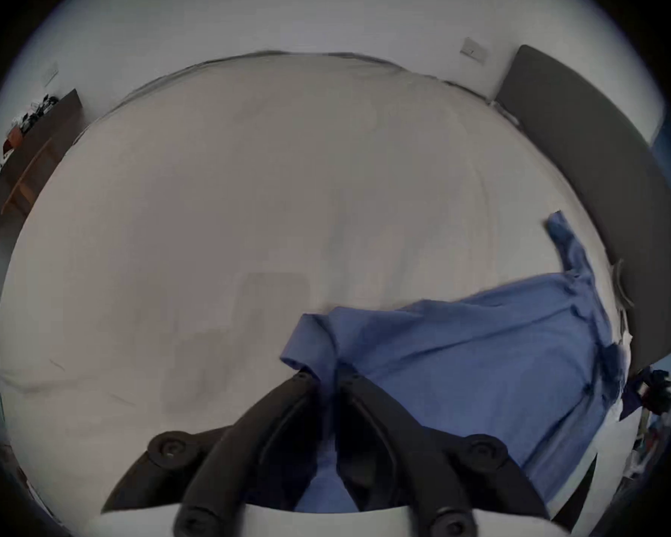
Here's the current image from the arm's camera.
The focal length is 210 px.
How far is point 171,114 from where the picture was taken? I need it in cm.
Point 171,114 appears at a camera distance of 27.3cm.
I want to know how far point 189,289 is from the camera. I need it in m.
From the lens, point 189,289 is about 0.144m away.
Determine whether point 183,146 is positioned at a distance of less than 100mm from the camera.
no
